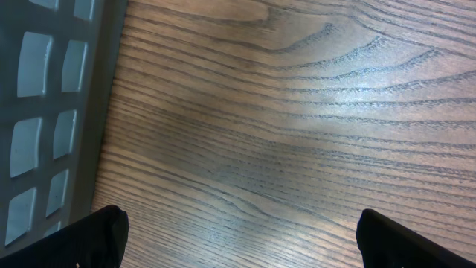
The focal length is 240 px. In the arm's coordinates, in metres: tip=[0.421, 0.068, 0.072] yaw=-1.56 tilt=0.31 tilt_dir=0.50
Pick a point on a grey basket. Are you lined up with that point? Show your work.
Grey basket: at (60, 33)
Spot straight below the gripper: (255, 163)
Offset right in the image ~ -0.082 m
Offset up in the image ~ 0.075 m
Image right, in the arm's axes = (cos(yaw), sin(yaw)) = (cos(-1.56), sin(-1.56)) = (0.011, -1.000)
Image up, in the arm's axes = (-sin(yaw), cos(yaw)) = (1.000, 0.011)
Move = offset right * image right + offset up * image up = -0.082 * (0.011, -1.000) + 0.075 * (1.000, 0.011) = (0.074, 0.083) m
New position = tip + move = (0.421, 0.068) + (0.074, 0.083) = (0.495, 0.151) m
Length of the move = sqrt(0.074**2 + 0.083**2) = 0.111 m
Lined up (within 0.02 m)? 0.111 >= 0.02, so no
